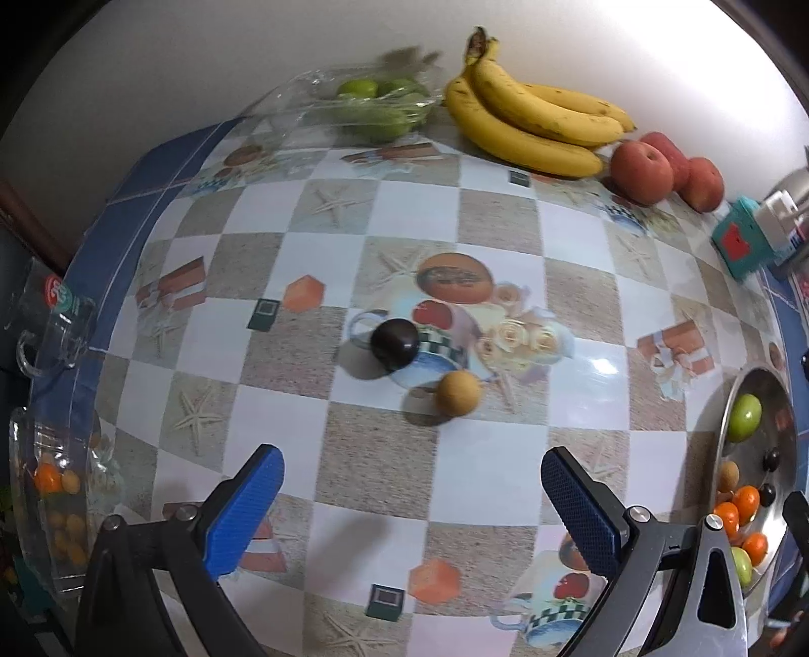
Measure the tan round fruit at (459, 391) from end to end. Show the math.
Real size ≈ 2.6 cm
Endpoints: (448, 414), (469, 372)
Size in the image = √((469 - 448)² + (414 - 372)²) = 47 px
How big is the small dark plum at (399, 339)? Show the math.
Real size ≈ 2.8 cm
Endpoints: (377, 359), (415, 326)
Size in the image = √((415 - 377)² + (359 - 326)²) = 50 px
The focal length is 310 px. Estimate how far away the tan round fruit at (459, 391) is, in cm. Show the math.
Distance = focal length · real size / size in the image = 310 · 2.6 / 47 = 17.1 cm
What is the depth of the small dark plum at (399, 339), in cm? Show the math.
Distance = focal length · real size / size in the image = 310 · 2.8 / 50 = 17.4 cm
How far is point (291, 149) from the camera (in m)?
0.265
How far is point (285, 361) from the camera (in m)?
0.189
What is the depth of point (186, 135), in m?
0.320
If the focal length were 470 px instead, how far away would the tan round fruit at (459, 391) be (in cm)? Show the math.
Distance = focal length · real size / size in the image = 470 · 2.6 / 47 = 26.0 cm
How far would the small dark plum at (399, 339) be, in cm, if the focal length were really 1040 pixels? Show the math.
Distance = focal length · real size / size in the image = 1040 · 2.8 / 50 = 58.2 cm
